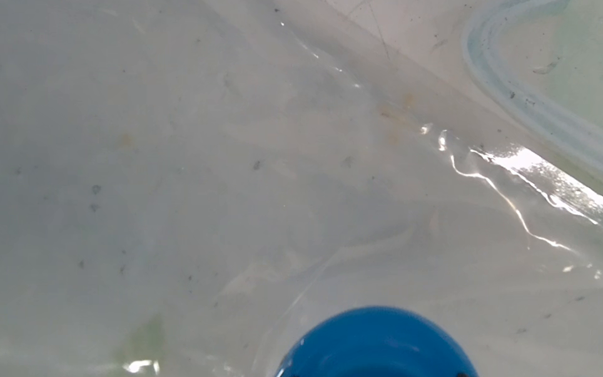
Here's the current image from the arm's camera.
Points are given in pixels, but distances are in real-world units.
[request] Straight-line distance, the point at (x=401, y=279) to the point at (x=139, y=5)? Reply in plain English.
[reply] Close to 15.3 centimeters.
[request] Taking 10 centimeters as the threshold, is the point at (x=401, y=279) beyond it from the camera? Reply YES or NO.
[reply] YES.
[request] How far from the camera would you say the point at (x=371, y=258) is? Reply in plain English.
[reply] 17.2 centimeters or so.
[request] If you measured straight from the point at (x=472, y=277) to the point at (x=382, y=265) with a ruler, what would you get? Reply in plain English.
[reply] My estimate is 3.9 centimeters.
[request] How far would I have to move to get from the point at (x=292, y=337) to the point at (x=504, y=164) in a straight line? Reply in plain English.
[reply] I'd say 11.2 centimeters.
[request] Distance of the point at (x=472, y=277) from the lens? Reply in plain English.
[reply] About 17.0 centimeters.
